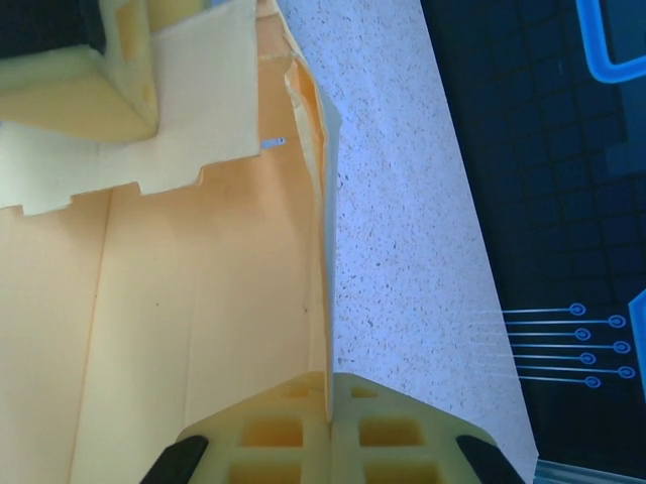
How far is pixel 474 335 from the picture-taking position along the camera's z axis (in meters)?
0.449

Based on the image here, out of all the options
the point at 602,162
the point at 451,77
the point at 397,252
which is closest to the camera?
the point at 397,252

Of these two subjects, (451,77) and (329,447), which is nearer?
(329,447)

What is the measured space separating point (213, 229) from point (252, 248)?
17 millimetres

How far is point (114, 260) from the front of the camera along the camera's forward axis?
0.145 meters

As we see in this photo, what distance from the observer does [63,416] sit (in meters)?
0.136

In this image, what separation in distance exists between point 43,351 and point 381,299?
0.733 ft

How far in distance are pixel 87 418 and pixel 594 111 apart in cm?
51.3

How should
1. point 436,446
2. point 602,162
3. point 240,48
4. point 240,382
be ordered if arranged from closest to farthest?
1. point 436,446
2. point 240,48
3. point 240,382
4. point 602,162

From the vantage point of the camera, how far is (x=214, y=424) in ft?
0.220

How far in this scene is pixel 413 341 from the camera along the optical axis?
13.31 inches

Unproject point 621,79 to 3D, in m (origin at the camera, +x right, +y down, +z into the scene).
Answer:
(0.303, -0.170, 0.399)

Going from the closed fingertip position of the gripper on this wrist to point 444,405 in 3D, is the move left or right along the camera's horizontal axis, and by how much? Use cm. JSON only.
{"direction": "right", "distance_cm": 11.2}

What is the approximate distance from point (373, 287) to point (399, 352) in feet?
0.198

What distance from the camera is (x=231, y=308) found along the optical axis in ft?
0.426

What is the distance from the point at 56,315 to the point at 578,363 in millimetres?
604

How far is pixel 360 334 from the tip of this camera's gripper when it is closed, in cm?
19.2

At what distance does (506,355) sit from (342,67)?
432 mm

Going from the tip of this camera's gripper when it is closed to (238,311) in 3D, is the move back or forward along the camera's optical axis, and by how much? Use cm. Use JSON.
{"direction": "forward", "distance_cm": 3.6}

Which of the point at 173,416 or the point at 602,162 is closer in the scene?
the point at 173,416

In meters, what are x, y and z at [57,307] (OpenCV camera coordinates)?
(-0.094, 0.022, 0.138)

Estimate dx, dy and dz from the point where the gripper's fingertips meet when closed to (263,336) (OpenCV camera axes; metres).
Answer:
(-0.021, -0.006, 0.032)

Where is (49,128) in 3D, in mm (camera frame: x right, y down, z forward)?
(-55, -24, 79)

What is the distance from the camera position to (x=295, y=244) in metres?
0.125

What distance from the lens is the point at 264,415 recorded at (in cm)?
7.1

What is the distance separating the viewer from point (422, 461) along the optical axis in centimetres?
5.8
